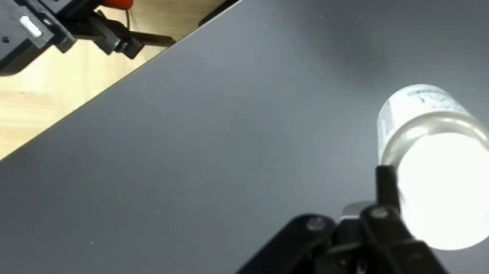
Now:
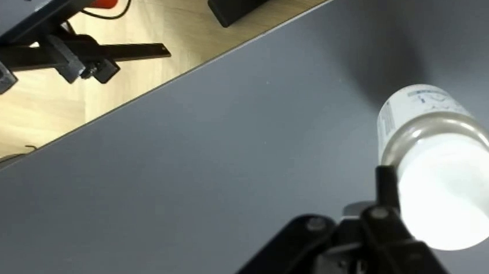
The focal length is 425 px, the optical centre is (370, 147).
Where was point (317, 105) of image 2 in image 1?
[305, 39]
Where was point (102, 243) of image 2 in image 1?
[144, 174]
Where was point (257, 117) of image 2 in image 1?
[260, 54]
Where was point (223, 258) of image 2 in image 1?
[244, 176]
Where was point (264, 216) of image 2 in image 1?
[273, 136]
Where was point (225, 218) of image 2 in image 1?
[242, 142]
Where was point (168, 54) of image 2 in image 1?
[177, 44]
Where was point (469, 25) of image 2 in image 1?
out of view
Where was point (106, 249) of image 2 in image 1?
[148, 179]
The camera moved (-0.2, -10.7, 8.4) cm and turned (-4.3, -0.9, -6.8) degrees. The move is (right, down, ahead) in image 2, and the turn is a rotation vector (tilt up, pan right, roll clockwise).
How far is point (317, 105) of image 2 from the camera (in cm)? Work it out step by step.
Match in image 1: (305, 39)
Lens distortion: small
Without the rotation = (305, 39) rotated by (4.3, 0.9, 6.8) degrees = (326, -2)
Parallax in y = -2 - 105 = -107 px
Pixels from centre = -2 - 147 = -149 px
Depth = (focal length × move down - pixels from centre × move ahead) / parallax = (425 × (-10.7) - (-149) × 8.4) / (-107) = (-4547.5 - (-1251.6)) / (-107) = -3295.9 / (-107) = 30.8 cm
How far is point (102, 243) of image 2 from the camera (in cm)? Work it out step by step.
Match in image 1: (144, 174)
Lens distortion: small
Without the rotation = (144, 174) rotated by (4.3, 0.9, 6.8) degrees = (153, 116)
Parallax in y = 116 - 243 = -127 px
Pixels from centre = 116 - 147 = -31 px
Depth = (focal length × move down - pixels from centre × move ahead) / parallax = (425 × (-10.7) - (-31) × 8.4) / (-127) = (-4547.5 - (-260.4)) / (-127) = -4287.1 / (-127) = 33.8 cm
